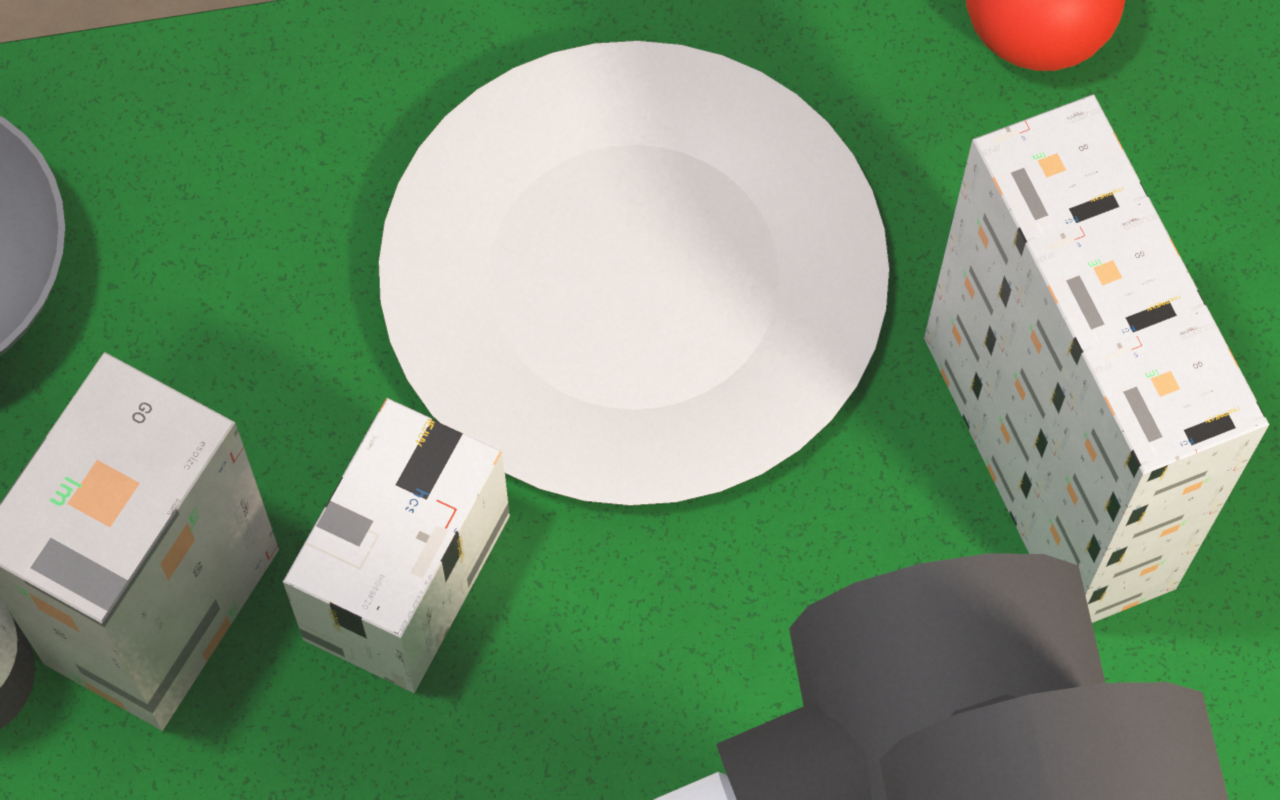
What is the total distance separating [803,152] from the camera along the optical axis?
4.397 ft

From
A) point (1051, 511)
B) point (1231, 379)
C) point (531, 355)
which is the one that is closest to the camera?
point (1231, 379)

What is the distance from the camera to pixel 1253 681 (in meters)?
1.257

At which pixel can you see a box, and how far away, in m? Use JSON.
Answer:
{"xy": [133, 540], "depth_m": 1.114}

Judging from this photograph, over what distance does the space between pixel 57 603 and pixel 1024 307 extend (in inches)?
15.77

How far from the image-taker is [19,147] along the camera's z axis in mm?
1304

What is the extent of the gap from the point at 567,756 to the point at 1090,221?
331 mm

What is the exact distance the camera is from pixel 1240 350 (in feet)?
4.319

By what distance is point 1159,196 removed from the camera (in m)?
1.346

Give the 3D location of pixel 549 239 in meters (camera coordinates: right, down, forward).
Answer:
(-0.042, -0.075, 1.332)

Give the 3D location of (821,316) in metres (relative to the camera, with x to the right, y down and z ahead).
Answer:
(0.083, -0.038, 1.310)

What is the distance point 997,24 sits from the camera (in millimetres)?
1327

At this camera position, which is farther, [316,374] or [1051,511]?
[316,374]

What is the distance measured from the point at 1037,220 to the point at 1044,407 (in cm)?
9.2

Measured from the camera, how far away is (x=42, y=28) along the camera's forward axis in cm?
183.0

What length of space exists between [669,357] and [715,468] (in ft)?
0.203

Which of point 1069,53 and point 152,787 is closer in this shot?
point 152,787

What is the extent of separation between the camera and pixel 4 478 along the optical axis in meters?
1.290
